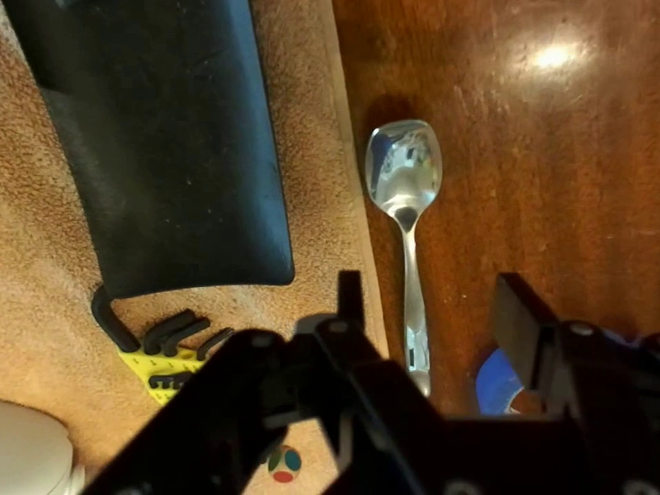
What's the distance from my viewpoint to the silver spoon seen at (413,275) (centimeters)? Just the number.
28.3
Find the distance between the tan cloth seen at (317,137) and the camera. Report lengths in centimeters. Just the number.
25.1
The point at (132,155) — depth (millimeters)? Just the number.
238
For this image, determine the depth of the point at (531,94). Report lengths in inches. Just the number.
9.5
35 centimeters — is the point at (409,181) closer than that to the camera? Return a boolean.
True
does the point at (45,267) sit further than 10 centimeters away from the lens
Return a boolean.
True
